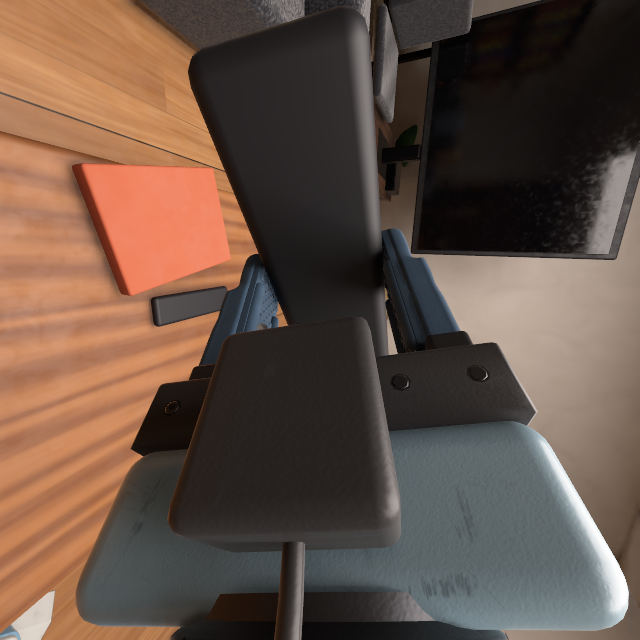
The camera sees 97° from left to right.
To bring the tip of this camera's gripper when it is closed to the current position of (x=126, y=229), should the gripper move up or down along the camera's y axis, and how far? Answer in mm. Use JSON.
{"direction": "up", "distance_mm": 116}

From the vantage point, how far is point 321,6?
1.05 meters

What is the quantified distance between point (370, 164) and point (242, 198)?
0.05m

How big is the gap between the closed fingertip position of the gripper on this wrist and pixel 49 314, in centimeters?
46.5

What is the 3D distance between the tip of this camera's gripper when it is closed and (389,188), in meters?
2.50

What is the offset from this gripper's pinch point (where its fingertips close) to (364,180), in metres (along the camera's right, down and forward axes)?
(0.014, -0.023, -0.046)

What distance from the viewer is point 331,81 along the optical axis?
3.47 inches

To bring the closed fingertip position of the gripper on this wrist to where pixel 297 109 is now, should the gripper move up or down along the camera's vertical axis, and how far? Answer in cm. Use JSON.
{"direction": "up", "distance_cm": 3.9}

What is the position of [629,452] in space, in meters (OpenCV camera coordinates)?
(2.863, 1.226, 2.598)

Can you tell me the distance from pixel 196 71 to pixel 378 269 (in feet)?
0.33

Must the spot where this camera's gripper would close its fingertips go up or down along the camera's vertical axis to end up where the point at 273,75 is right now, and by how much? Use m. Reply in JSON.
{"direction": "up", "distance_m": 0.045}

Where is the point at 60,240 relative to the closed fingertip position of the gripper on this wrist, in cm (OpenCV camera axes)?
(-37.7, -8.4, 25.0)

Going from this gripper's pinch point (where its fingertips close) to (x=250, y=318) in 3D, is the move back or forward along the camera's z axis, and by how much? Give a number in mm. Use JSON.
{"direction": "back", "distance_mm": 41}

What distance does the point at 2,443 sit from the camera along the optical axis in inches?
14.78

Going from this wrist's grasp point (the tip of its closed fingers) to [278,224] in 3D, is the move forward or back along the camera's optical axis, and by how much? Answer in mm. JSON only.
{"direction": "back", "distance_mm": 34}

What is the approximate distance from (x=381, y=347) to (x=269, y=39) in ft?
0.49

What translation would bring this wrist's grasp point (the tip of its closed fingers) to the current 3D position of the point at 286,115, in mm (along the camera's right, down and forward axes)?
(-14, -38, -61)

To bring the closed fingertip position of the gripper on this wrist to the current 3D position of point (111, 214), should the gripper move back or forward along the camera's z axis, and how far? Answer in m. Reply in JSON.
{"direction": "forward", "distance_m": 0.279}

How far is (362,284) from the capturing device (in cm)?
14.3

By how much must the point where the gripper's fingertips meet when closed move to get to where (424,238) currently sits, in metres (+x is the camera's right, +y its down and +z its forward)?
(0.789, -0.587, 1.974)
